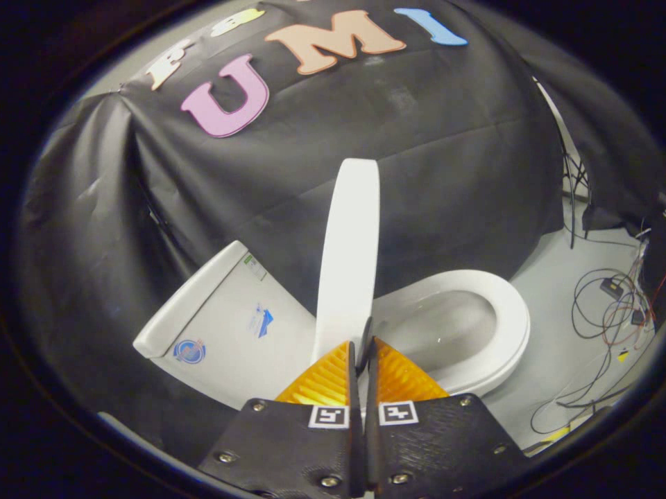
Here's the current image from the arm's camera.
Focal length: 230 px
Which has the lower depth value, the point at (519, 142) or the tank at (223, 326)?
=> the tank at (223, 326)
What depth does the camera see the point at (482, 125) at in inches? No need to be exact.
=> 20 inches
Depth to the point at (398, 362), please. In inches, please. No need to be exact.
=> 4 inches
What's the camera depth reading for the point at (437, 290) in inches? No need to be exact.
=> 18 inches
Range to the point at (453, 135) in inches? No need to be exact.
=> 22 inches
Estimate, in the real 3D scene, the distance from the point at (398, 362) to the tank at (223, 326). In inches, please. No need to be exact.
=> 13 inches
